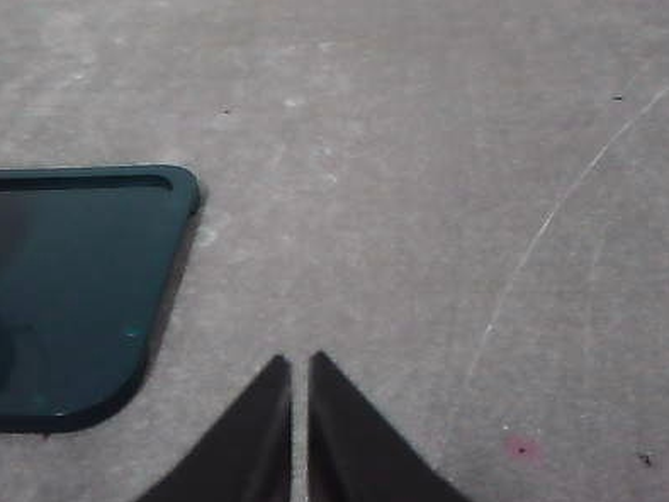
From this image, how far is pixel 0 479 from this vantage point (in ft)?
0.824

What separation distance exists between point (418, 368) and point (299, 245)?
0.291ft

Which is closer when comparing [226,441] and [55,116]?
[226,441]

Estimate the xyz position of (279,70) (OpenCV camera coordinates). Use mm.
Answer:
(-36, -118, 491)

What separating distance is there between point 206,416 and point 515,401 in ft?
0.348

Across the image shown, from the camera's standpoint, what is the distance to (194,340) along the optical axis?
0.979 feet

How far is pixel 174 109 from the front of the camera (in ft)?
1.486

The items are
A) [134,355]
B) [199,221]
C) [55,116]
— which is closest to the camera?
[134,355]

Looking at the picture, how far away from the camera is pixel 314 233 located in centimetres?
35.0

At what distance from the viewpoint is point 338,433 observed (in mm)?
96

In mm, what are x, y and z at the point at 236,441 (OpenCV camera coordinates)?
(-12, 23, 94)

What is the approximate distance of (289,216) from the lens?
36.0 cm

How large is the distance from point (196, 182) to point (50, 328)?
10.7cm

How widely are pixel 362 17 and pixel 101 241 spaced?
301 millimetres

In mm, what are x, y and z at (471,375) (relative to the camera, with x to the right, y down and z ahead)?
(48, 44, 279)

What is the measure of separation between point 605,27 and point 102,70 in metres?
0.341

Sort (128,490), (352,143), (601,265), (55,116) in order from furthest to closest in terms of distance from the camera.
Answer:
(55,116), (352,143), (601,265), (128,490)

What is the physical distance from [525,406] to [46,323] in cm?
18.4

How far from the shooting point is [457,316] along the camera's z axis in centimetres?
30.3

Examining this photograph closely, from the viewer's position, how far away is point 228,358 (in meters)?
0.289

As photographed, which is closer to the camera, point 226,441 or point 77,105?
point 226,441

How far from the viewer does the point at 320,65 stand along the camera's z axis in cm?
49.5
